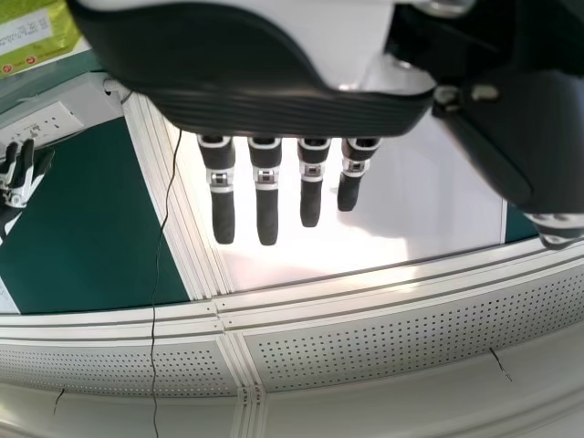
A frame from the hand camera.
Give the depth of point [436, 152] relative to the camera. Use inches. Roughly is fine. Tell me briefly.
27 in, roughly.
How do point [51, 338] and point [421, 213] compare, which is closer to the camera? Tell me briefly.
It's point [421, 213].
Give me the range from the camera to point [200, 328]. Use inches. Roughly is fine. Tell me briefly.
It's 32 in away.
